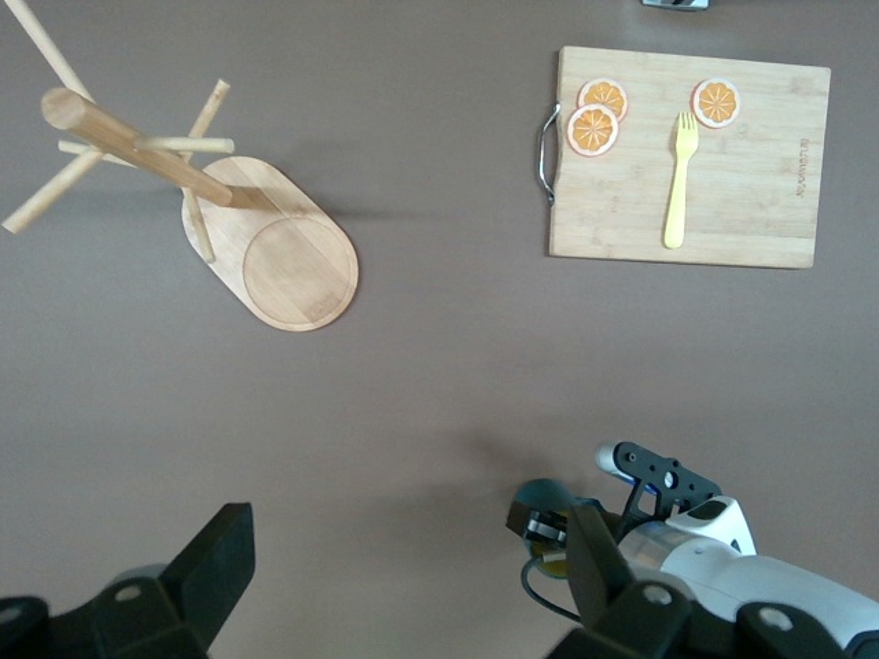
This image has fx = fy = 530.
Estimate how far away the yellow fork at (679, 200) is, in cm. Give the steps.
Actual size ≈ 15.8 cm
Opposite edges: (674, 248), (690, 113)
Size in the image = √((690 − 674)² + (248 − 113)²) = 136 px
Depth = focal length × actual size / size in the image = 530 × 15.8 / 136 = 61.6 cm
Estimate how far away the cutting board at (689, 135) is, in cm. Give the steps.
Actual size ≈ 23.7 cm
Opposite edges: (681, 262), (695, 58)
Size in the image = √((695 − 681)² + (262 − 58)²) = 204 px
Depth = focal length × actual size / size in the image = 530 × 23.7 / 204 = 61.6 cm
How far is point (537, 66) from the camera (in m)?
0.61
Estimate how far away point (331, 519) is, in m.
0.64
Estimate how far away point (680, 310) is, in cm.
65.4
